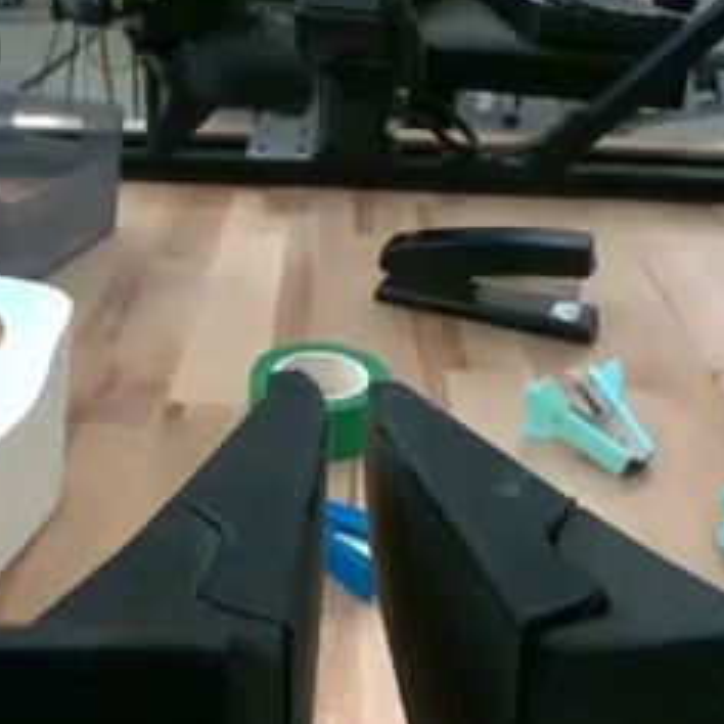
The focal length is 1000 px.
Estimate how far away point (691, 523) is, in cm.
39.3
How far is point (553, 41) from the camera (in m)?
0.78
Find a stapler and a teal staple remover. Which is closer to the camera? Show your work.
Stapler: pixel (440, 259), depth ≈ 56.1 cm
Teal staple remover: pixel (596, 424), depth ≈ 45.2 cm
Comparison: 45.2 < 56.1
Closer: teal staple remover
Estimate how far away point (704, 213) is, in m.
0.69
